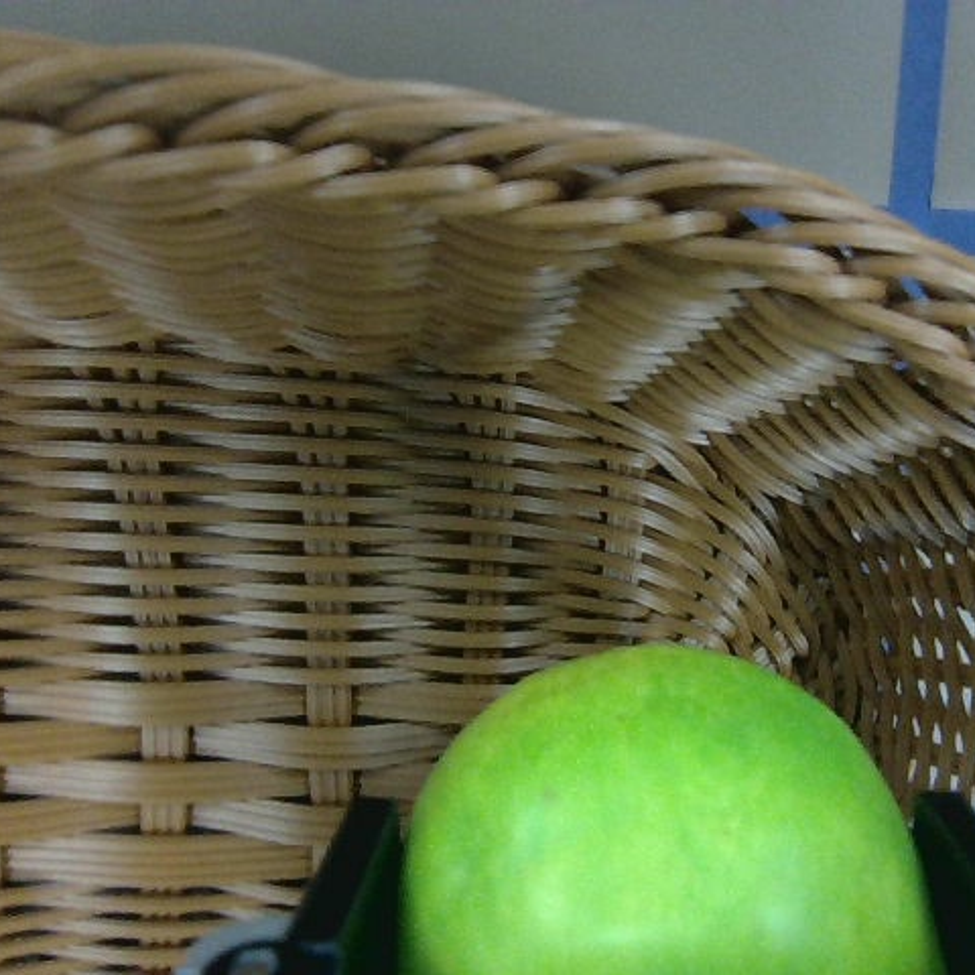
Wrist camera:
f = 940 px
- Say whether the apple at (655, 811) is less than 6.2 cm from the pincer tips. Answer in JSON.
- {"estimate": true}
